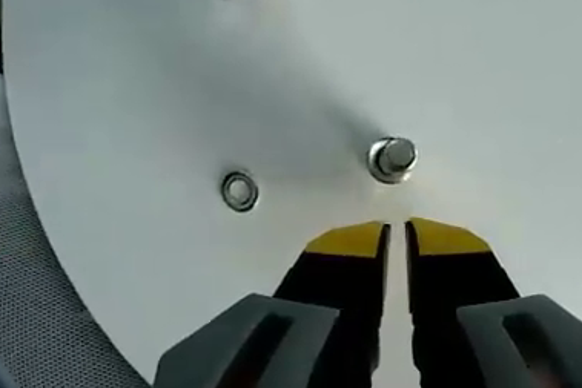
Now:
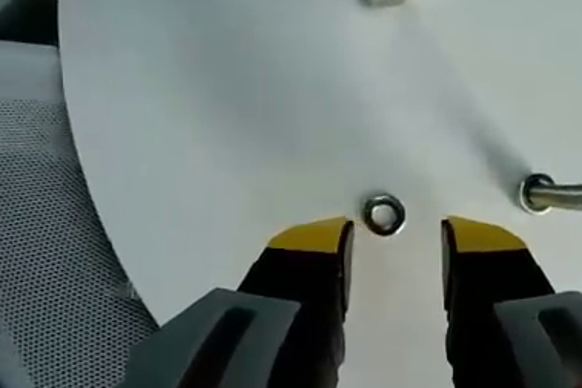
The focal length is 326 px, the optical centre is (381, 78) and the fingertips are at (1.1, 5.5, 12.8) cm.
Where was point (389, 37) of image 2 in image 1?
[243, 17]
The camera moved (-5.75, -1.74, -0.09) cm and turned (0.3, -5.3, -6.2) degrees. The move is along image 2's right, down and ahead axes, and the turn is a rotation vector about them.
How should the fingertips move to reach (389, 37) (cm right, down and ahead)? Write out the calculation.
Same point in image 1: (243, 17)
Lens distortion: too large to triangulate
Depth ≈ 16.5 cm
Right of the camera = (x − centre x) × depth / focal length = (389 − 381) × 16.5 / 326 = 0.4 cm
Down from the camera = (y − centre y) × depth / focal length = (37 − 78) × 16.5 / 326 = -2.1 cm
From the fingertips = (right, down, depth) − fingertips = (0.4, -2.1, 16.5) − (1.1, 5.5, 12.8) = (-0.7, -7.6, 3.7) cm
If I closed now, would that point be between the fingertips? no
